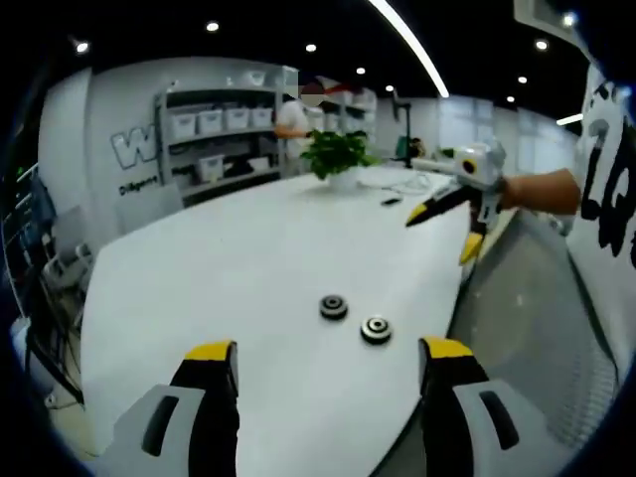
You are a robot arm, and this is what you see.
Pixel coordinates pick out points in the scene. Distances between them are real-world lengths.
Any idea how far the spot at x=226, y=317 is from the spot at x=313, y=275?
Approximately 181 millimeters.
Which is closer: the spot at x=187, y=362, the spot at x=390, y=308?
The spot at x=187, y=362.
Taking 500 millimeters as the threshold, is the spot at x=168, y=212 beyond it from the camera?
Yes.
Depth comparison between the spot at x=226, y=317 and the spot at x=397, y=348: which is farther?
The spot at x=226, y=317.
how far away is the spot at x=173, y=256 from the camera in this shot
Approximately 483 millimeters.
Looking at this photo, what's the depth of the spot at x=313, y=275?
Approximately 402 millimeters.
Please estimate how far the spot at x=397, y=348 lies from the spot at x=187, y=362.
Approximately 249 millimeters.
